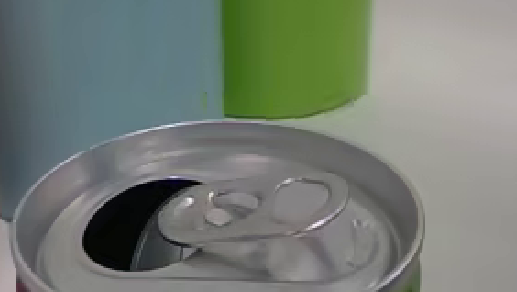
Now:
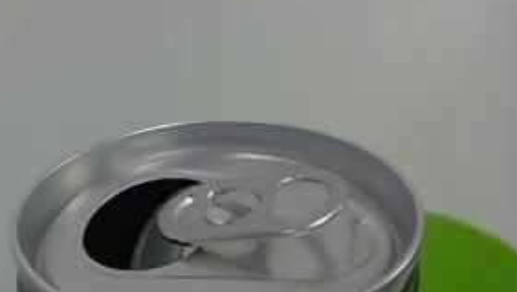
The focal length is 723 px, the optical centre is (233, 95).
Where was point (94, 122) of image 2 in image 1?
out of view
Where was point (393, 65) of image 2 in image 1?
out of view
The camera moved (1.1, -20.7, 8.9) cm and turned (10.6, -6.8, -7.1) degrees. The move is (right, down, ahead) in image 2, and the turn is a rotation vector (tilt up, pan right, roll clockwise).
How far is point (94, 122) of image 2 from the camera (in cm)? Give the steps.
In image 1: out of view, so can't triangulate
Depth by eye ≈ 42.5 cm
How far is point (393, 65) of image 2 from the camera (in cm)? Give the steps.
In image 1: out of view, so can't triangulate
Depth by eye ≈ 57.2 cm
